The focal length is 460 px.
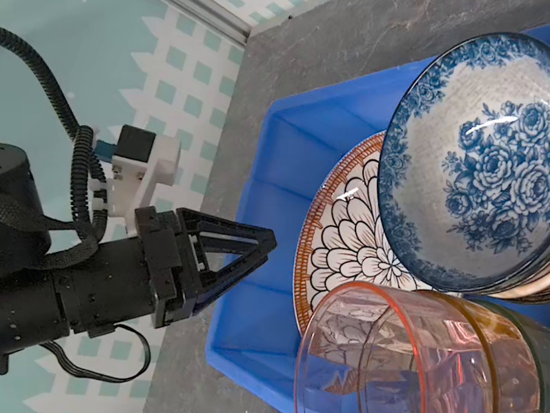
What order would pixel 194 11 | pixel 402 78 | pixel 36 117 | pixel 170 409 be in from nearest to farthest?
pixel 402 78 < pixel 170 409 < pixel 36 117 < pixel 194 11

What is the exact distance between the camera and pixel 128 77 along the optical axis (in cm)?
84.4

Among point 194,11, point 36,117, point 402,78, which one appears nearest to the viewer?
point 402,78

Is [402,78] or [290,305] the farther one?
[290,305]

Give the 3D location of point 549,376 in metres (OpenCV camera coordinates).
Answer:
(0.124, 0.072, 0.185)

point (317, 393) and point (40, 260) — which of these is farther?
point (40, 260)

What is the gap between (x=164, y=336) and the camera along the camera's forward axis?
805mm

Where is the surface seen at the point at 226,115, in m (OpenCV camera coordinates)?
(-0.082, -0.157, 0.929)

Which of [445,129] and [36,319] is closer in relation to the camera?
[445,129]

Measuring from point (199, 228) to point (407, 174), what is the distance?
17.0 centimetres

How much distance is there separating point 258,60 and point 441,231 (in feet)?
1.96

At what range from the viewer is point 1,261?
311mm

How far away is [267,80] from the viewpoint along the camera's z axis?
746 millimetres

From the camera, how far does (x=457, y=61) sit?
0.763 ft

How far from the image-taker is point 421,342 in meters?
0.15

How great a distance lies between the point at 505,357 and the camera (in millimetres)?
171

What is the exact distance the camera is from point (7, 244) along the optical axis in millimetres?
311

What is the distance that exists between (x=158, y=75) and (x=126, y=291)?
1.922 feet

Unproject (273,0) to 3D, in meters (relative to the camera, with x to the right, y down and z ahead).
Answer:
(0.007, -0.311, 0.798)

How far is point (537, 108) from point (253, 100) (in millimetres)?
581

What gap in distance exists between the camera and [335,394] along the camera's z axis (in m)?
0.20

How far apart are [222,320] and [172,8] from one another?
23.71 inches

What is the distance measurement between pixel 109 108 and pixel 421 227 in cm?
68.7
